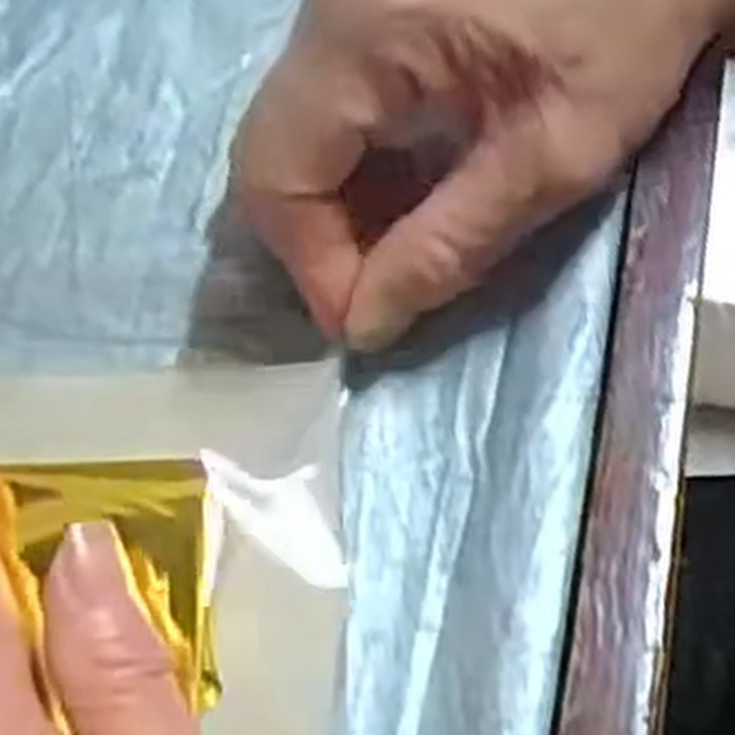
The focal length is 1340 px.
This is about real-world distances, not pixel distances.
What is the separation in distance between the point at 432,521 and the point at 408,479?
0.012 m

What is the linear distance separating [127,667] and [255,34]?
187 millimetres

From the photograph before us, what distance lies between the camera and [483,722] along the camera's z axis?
0.934 ft

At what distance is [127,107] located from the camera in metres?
0.370

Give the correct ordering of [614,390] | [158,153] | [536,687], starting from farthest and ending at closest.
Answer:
[158,153] → [614,390] → [536,687]

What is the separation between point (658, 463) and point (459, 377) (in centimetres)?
5.3

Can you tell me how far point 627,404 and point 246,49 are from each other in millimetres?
153

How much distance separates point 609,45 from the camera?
288 millimetres

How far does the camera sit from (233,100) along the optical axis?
37.2cm

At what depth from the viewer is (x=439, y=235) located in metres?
0.302

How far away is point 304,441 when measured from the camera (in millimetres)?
321

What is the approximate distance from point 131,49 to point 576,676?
21.2 centimetres

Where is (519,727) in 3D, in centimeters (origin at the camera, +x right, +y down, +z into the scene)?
(3.2, 7.4, 28.1)

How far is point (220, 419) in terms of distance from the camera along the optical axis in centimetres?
32.5

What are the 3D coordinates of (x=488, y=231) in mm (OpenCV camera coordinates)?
(27, -31, 300)

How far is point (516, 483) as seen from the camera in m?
0.306

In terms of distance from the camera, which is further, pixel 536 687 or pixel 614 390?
pixel 614 390

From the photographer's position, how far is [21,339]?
33.9 cm

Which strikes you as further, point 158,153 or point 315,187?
point 158,153

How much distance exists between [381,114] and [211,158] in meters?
0.089

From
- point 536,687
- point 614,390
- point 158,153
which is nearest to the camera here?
point 536,687

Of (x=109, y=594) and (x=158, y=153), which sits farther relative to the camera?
(x=158, y=153)

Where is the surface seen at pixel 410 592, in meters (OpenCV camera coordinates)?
(0.010, 0.050, 0.304)
